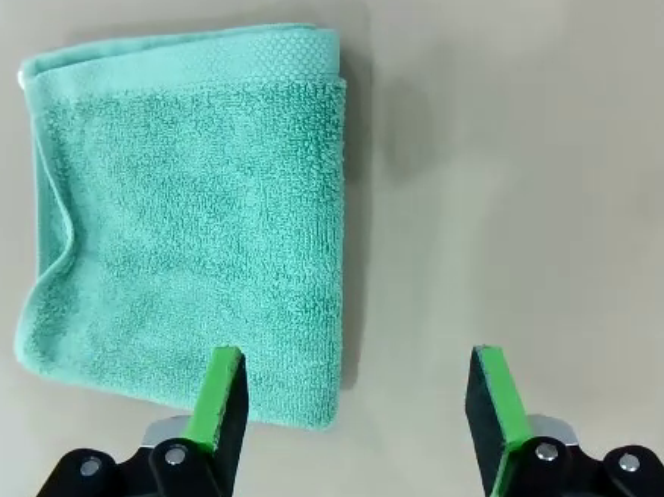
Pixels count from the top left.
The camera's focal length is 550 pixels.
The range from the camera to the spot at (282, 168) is 8 inches.
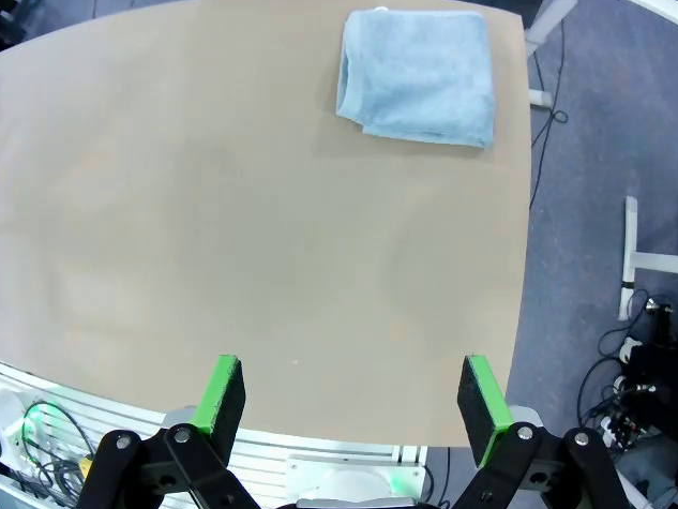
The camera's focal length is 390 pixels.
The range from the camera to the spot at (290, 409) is 18 inches.
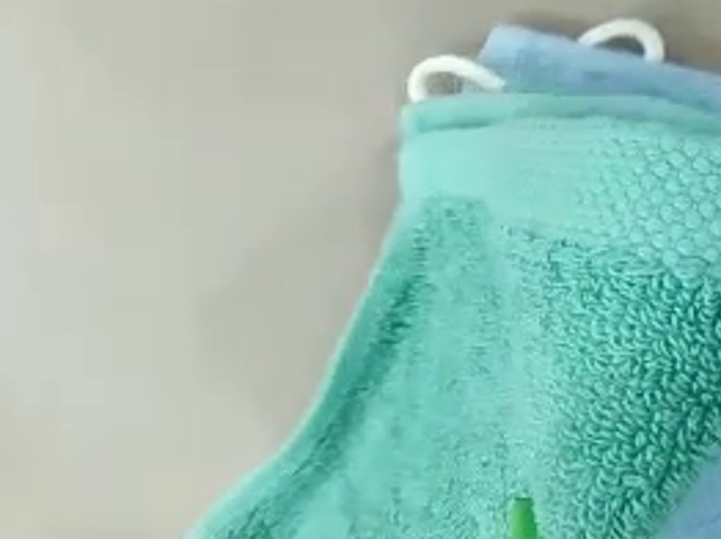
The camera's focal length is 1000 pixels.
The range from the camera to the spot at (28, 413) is 16 inches.
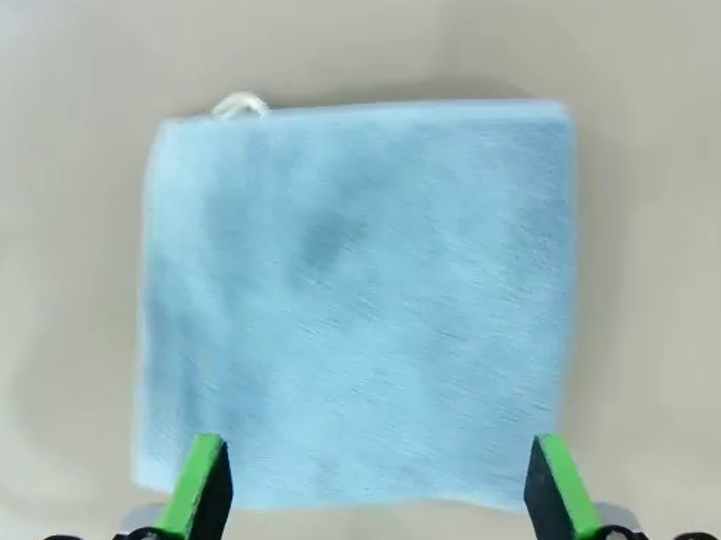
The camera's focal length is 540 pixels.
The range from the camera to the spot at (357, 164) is 9 inches.
